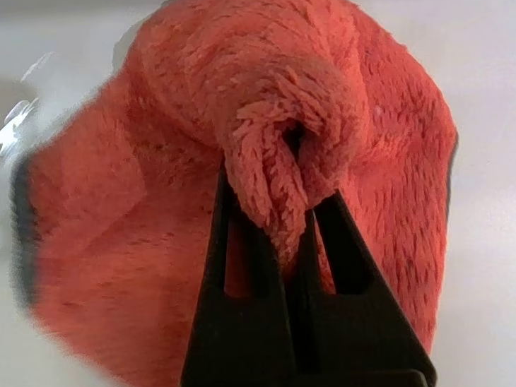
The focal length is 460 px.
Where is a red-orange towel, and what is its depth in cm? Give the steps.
Location: (126, 179)
Opposite edges: (32, 227), (454, 129)
Apparent size = √((454 - 32)² + (227 - 129)²) = 433 px
Physical size ≈ 13.7 cm
Depth = focal length × physical size / apparent size = 460 × 13.7 / 433 = 14.6 cm
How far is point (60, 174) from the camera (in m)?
0.135
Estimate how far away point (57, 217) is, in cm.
13.6
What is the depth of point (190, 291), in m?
0.137
